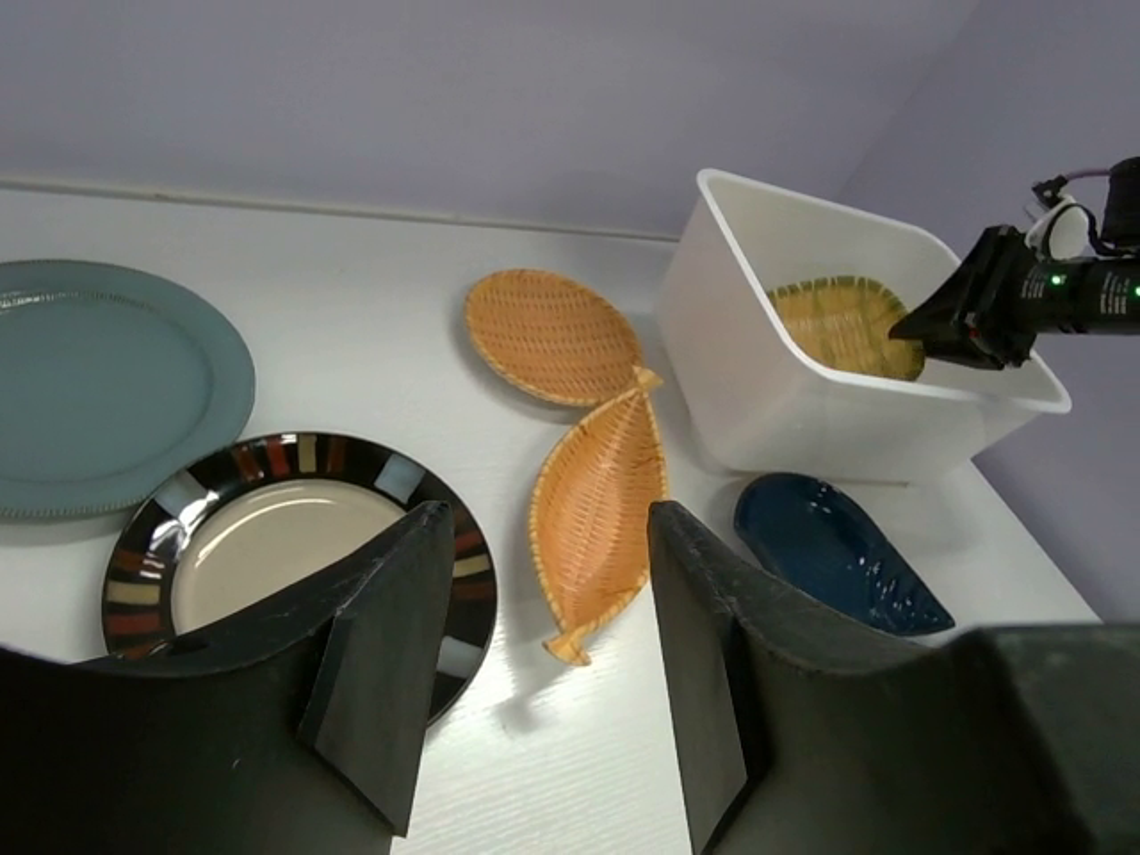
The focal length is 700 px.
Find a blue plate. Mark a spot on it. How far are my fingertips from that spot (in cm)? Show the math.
Where the fingertips would meet: at (547, 513), depth: about 14.9 cm
Blue plate: at (806, 529), depth: about 60.4 cm
Forward = object depth - fingertip depth = 60.4 - 14.9 = 45.5 cm
Right of the fingertips: about 20.6 cm
Down from the fingertips: about 6.4 cm
Straight-line distance = sqrt(forward^2 + right^2 + down^2) = sqrt(45.5^2 + 20.6^2 + 6.4^2) = 50.4 cm
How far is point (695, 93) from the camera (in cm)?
75.2
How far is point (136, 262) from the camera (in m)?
0.540
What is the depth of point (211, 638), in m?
0.077
